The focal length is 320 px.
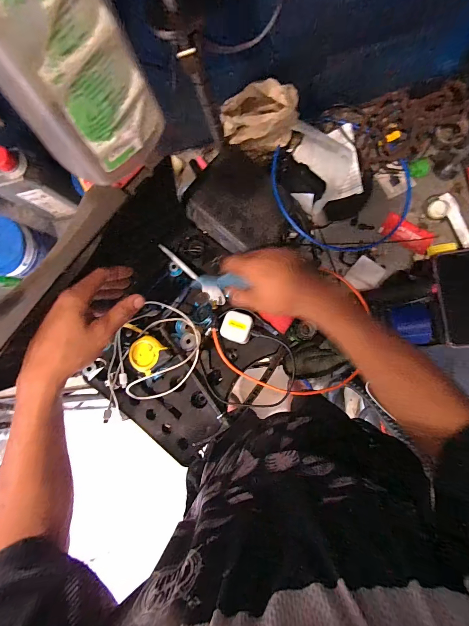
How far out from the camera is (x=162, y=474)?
1621 mm

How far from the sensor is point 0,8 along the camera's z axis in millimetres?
100

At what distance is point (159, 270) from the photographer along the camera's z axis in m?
0.567

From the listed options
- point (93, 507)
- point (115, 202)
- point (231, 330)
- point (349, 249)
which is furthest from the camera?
point (93, 507)

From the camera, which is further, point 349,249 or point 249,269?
point 349,249

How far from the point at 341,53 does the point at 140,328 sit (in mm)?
535

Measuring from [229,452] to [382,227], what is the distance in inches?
18.93

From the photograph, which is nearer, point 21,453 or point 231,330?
point 21,453

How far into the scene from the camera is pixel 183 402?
52.5 centimetres

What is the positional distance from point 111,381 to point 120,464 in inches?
48.71

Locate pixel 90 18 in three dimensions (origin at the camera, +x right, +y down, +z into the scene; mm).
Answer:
(-52, -105, 120)

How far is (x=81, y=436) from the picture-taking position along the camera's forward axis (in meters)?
1.422

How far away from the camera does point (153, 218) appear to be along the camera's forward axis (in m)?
0.542

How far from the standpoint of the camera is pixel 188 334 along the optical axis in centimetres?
53.6

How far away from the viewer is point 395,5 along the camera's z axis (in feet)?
1.524

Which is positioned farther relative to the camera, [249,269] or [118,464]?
[118,464]

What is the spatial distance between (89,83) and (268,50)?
1.493 ft

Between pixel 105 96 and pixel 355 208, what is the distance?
0.505 meters

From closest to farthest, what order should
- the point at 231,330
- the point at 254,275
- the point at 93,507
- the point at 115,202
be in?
the point at 115,202
the point at 254,275
the point at 231,330
the point at 93,507

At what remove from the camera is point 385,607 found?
0.183 meters

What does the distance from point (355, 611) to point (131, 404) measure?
0.421 meters

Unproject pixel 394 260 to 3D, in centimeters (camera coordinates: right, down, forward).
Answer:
(27.5, -8.7, 54.7)

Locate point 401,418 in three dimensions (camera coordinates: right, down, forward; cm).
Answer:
(19.5, 12.4, 36.4)
